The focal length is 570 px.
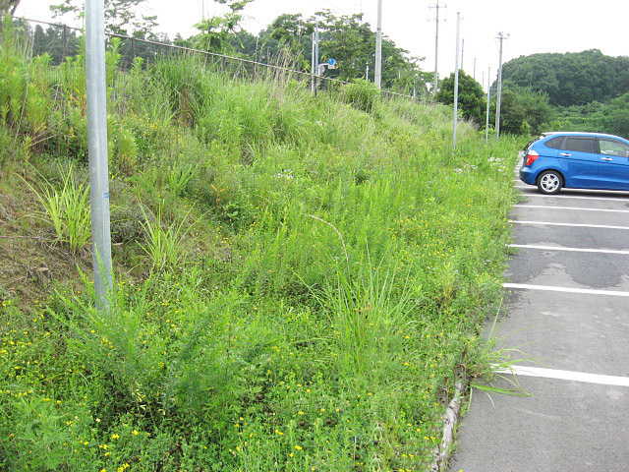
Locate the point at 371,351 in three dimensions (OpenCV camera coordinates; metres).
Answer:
(0.40, 0.81, 4.00)

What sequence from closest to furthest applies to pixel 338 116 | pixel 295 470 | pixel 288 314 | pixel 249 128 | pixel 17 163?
pixel 295 470
pixel 288 314
pixel 17 163
pixel 249 128
pixel 338 116

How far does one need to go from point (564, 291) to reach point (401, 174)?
4.68m

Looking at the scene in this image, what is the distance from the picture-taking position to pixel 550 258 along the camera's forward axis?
884 cm

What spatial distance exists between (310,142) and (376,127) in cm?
572

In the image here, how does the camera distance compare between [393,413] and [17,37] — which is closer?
[393,413]

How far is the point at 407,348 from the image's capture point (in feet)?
14.7

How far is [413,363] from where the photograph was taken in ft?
13.8

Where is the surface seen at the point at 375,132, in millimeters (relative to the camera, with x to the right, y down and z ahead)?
(1750, -2953, 16156)

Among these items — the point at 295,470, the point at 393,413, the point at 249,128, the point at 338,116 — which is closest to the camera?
the point at 295,470

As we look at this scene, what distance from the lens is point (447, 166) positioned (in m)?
16.5

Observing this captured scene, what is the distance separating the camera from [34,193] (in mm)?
5738

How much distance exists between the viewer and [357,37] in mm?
45562

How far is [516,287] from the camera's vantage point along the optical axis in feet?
23.5

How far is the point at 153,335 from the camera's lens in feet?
12.7

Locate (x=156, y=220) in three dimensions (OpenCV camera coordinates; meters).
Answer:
(-1.68, -0.16, 6.04)

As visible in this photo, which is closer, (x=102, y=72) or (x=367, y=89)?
(x=102, y=72)

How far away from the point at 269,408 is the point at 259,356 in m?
0.33

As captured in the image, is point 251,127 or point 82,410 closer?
point 82,410

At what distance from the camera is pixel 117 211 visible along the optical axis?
231 inches

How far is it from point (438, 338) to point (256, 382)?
5.98 feet

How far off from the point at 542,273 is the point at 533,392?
3.85 meters

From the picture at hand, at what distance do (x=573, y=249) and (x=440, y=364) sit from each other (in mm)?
6290
